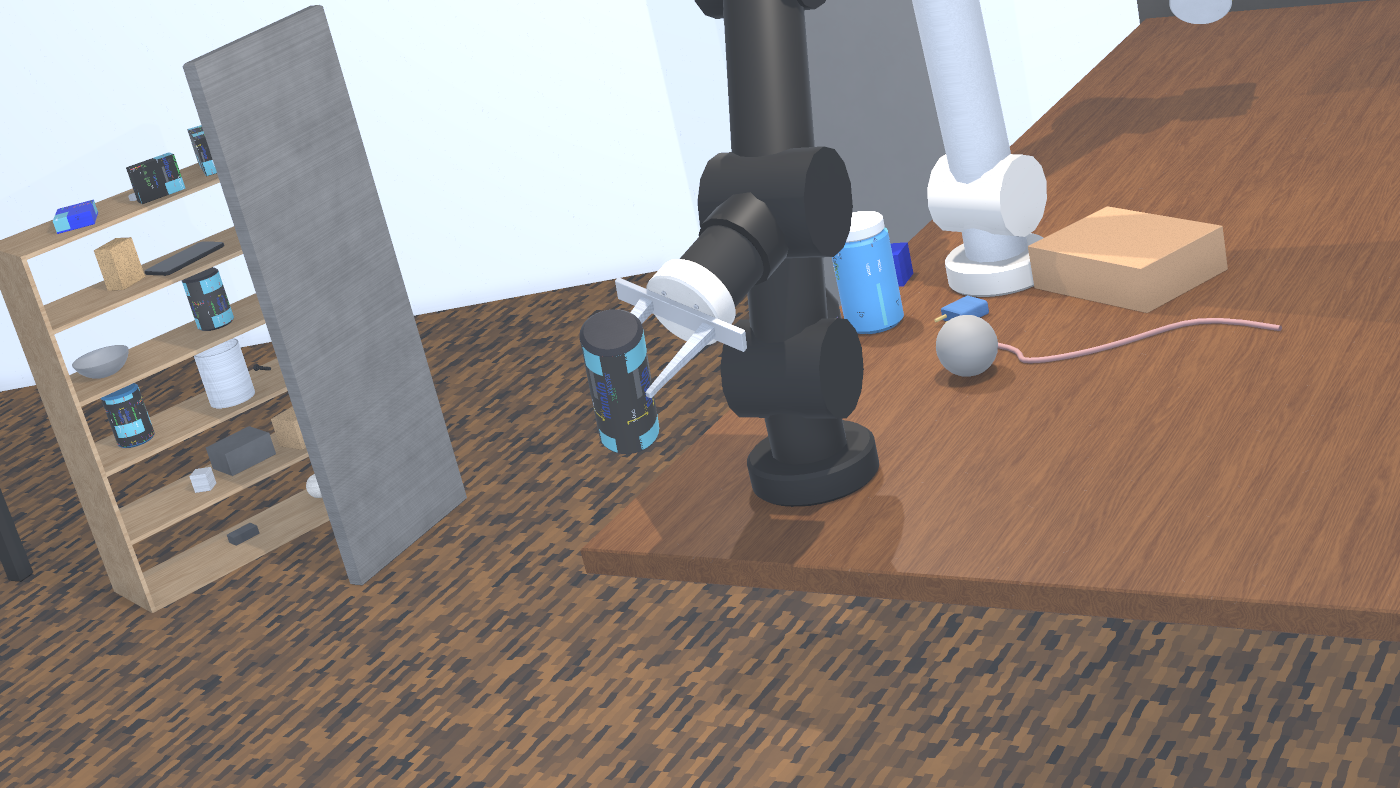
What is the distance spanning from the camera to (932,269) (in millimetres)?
2493

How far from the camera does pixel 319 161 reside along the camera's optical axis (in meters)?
3.68

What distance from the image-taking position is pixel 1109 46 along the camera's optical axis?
189.21 inches

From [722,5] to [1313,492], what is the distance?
0.71 metres

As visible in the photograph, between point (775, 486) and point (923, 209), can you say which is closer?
point (775, 486)

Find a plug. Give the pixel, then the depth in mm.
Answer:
(964, 308), 2305 mm

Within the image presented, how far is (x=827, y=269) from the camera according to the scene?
4.21m

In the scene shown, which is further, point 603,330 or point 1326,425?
point 1326,425

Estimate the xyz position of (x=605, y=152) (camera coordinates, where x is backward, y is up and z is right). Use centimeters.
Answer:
(-499.8, 60.3, -23.6)

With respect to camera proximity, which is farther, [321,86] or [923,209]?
[923,209]

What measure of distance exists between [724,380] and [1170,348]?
0.50m

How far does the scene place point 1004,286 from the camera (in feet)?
7.73

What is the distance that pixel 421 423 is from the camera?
12.938 ft

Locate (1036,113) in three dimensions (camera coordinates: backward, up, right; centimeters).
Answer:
(-488.4, 68.5, 82.2)

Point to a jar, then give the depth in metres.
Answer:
[868,276], 2.307 metres

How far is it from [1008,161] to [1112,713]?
3.145ft

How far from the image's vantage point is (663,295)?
174.5 centimetres

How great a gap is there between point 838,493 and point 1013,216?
1.741ft

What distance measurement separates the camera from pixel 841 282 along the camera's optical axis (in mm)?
2328
